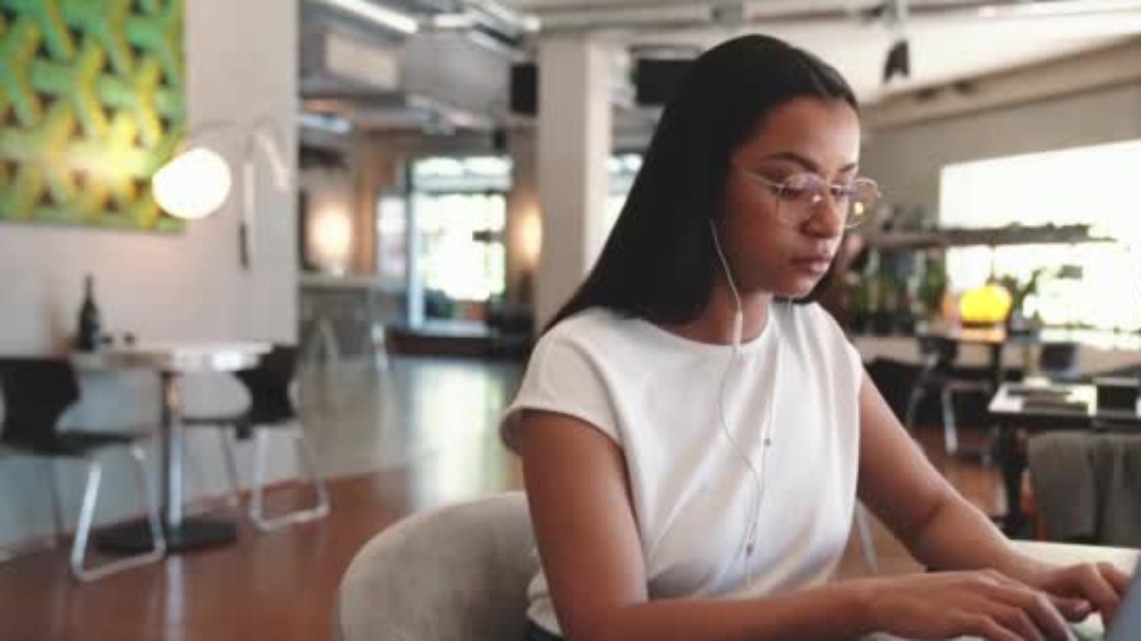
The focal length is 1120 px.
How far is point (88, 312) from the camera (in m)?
5.070
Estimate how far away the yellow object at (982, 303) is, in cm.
607.8
